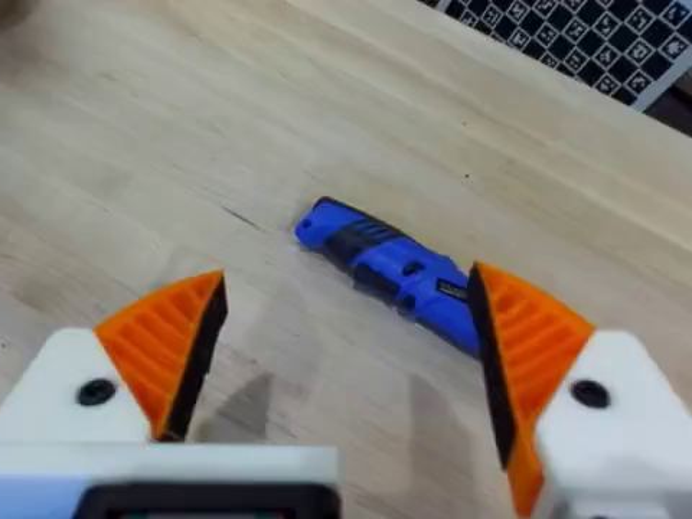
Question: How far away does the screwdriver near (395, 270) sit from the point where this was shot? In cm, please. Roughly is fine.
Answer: From the viewpoint of this photo, the screwdriver near (395, 270) is 38 centimeters away.

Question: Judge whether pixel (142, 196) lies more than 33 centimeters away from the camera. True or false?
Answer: true

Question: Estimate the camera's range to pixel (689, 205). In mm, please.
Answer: The distance from the camera to pixel (689, 205) is 505 millimeters.

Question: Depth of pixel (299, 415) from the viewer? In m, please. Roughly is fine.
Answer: Relative to the camera, pixel (299, 415) sits at a depth of 0.37 meters.

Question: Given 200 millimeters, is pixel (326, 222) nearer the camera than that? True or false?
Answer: false

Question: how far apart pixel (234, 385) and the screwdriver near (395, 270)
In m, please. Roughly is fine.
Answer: The direct distance between pixel (234, 385) and the screwdriver near (395, 270) works out to 0.14 meters.

